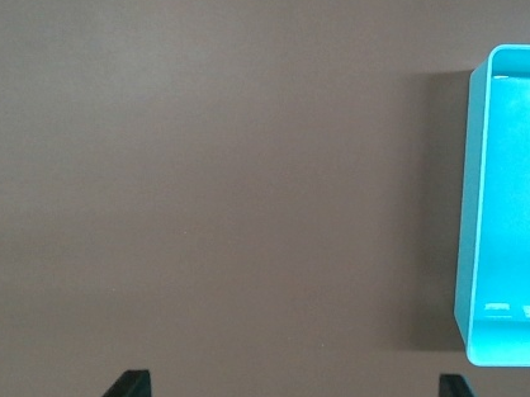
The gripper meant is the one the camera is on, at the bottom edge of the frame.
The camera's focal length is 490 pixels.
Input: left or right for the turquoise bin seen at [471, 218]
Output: right
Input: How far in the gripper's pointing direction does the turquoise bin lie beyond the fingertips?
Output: approx. 14 inches
